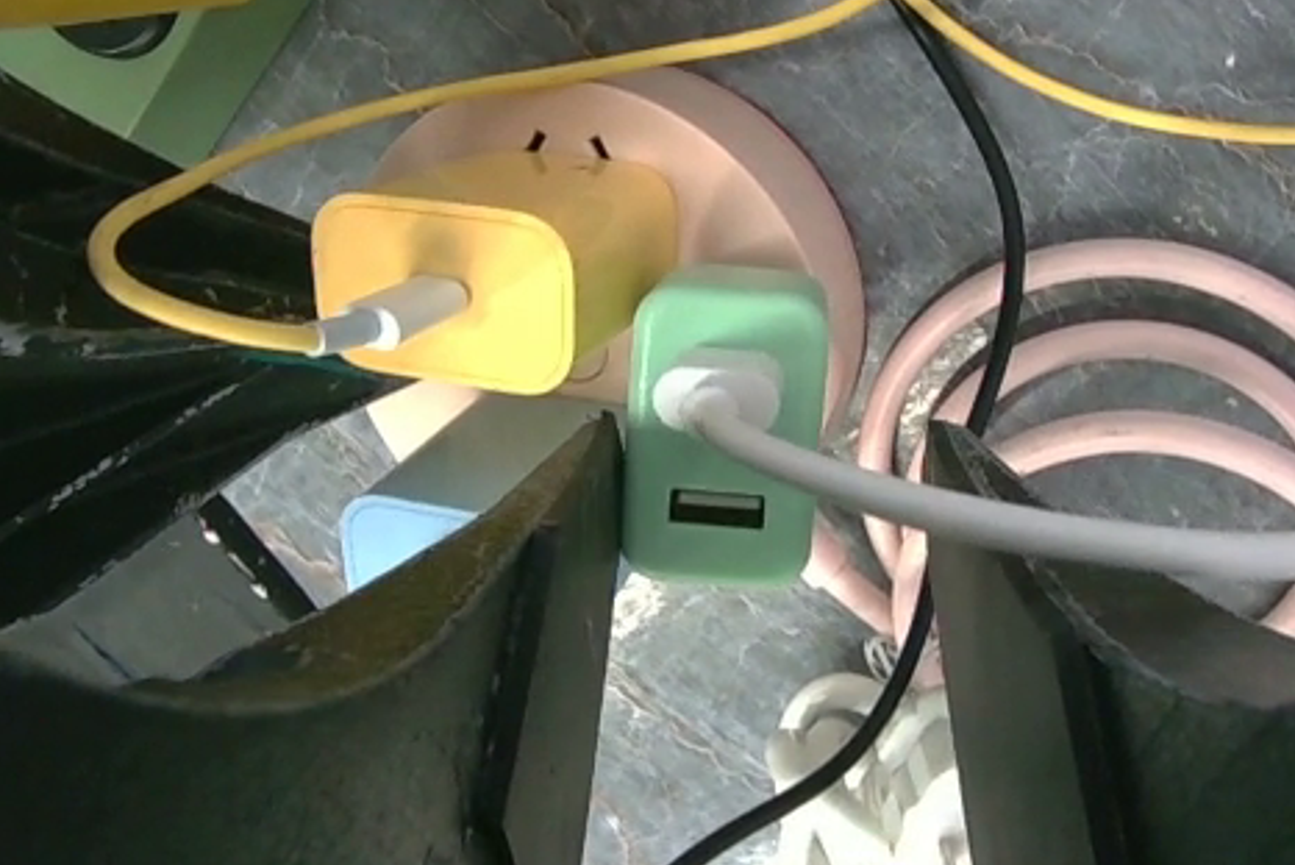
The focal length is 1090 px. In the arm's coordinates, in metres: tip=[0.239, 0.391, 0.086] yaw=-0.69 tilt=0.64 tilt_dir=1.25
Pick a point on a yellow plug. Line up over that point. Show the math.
Yellow plug: at (557, 240)
Where the gripper would land: (775, 449)
Error right in the image ≈ -0.031 m
Error up in the image ≈ 0.027 m
Image right, in the arm's axes = (cos(yaw), sin(yaw)) = (cos(-0.69), sin(-0.69)) = (0.771, -0.637)
Image up, in the arm's axes = (-sin(yaw), cos(yaw)) = (0.637, 0.771)
Move = error right × image right + error up × image up = -0.031 × (0.771, -0.637) + 0.027 × (0.637, 0.771) = (-0.007, 0.041) m
New position = tip + move = (0.239, 0.391) + (-0.007, 0.041) = (0.232, 0.432) m
Length of the move = √((-0.007)² + 0.041²) = 0.042 m
Lined up already (within 0.02 m)? 0.042 ≥ 0.02, so no
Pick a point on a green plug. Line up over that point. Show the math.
Green plug: at (704, 518)
Where the gripper would land: (775, 449)
Error right in the image ≈ -0.006 m
Error up in the image ≈ -0.007 m
Image right, in the arm's axes = (cos(yaw), sin(yaw)) = (cos(-0.69), sin(-0.69)) = (0.771, -0.637)
Image up, in the arm's axes = (-sin(yaw), cos(yaw)) = (0.637, 0.771)
Move = error right × image right + error up × image up = -0.006 × (0.771, -0.637) + (-0.007) × (0.637, 0.771) = (-0.009, -0.002) m
New position = tip + move = (0.239, 0.391) + (-0.009, -0.002) = (0.230, 0.389) m
Length of the move = √((-0.009)² + (-0.002)²) = 0.009 m
Lined up already (within 0.02 m)? 0.009 < 0.02, so yes
